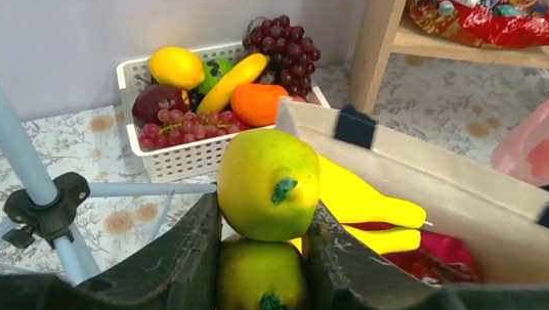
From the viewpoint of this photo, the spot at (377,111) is 788 mm away.
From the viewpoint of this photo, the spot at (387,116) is 783 mm away.
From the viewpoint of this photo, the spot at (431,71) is 872 mm away.
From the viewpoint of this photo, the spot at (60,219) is 329 mm away.
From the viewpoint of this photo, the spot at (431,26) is 558 mm away.
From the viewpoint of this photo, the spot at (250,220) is 111 mm away.
